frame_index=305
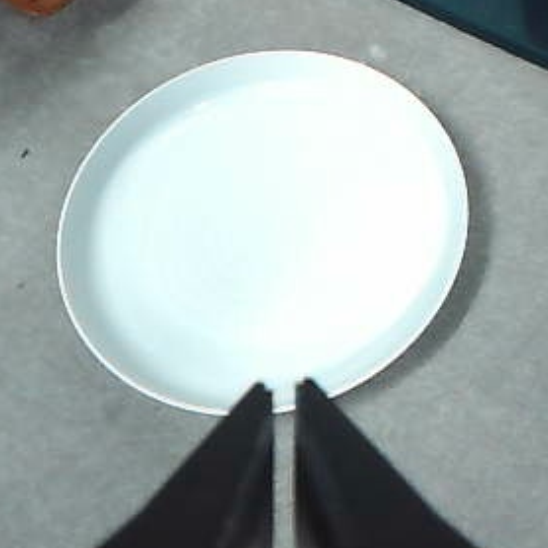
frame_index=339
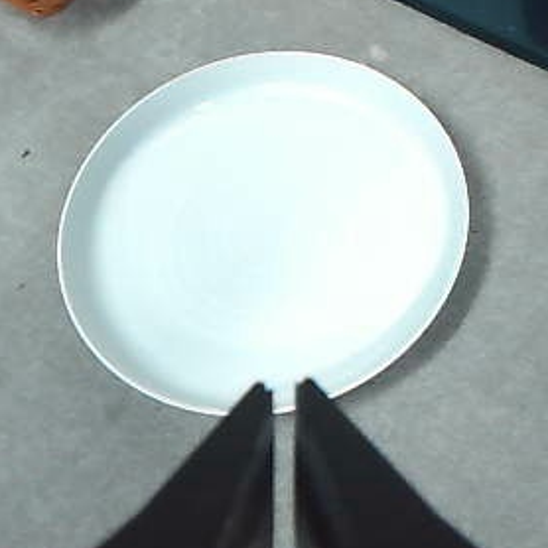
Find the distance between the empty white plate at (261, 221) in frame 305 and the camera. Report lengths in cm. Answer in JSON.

{"value_cm": 40.9}

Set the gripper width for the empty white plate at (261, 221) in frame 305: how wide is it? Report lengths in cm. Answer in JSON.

{"value_cm": 18.6}

